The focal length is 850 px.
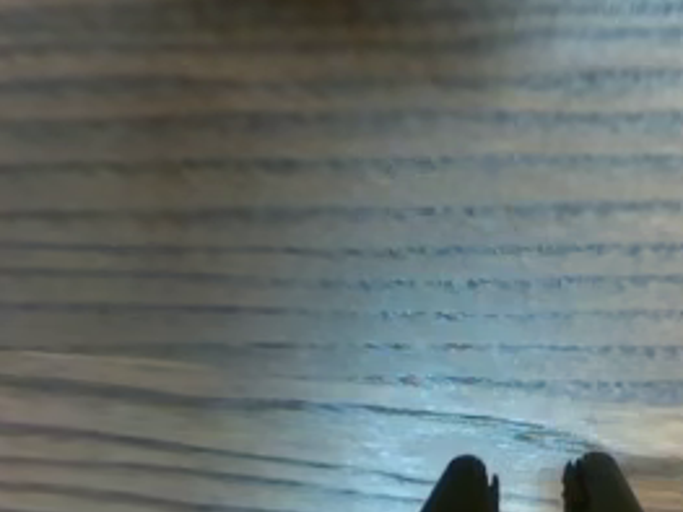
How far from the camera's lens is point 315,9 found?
0.122 meters

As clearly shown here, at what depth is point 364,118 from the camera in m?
0.128

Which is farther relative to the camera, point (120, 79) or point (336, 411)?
point (336, 411)

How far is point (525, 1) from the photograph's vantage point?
0.118m

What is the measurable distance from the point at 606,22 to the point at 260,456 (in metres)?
0.094

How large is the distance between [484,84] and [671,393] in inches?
2.56

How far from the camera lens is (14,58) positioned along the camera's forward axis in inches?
5.15

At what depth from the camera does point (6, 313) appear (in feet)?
0.487

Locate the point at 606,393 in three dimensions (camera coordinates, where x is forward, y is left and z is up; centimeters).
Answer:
(14.4, -4.6, -2.4)

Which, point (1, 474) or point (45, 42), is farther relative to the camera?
point (1, 474)

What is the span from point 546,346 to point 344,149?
1.88 inches

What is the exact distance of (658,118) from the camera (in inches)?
4.84

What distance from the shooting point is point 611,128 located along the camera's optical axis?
124 millimetres

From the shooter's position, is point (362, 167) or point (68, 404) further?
point (68, 404)

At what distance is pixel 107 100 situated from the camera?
0.432 ft

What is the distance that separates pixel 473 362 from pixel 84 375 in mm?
64

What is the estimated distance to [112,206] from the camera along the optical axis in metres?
0.139

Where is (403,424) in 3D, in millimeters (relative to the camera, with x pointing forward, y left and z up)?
(150, -11, -29)

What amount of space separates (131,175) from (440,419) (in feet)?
0.213

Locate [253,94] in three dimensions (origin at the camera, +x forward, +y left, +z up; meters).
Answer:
(0.129, 0.012, 0.024)
